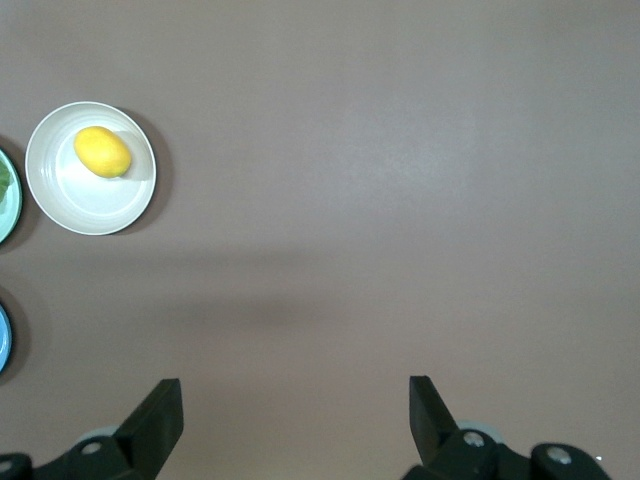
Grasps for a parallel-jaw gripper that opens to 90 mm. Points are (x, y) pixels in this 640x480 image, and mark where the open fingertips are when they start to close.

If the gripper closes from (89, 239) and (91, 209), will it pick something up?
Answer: Yes

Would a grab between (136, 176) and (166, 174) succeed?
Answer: No

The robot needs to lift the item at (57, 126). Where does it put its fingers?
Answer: [[24, 148], [68, 157]]

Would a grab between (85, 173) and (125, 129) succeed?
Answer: Yes

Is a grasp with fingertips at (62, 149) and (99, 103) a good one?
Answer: No

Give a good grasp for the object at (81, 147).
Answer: [[86, 172], [124, 130]]

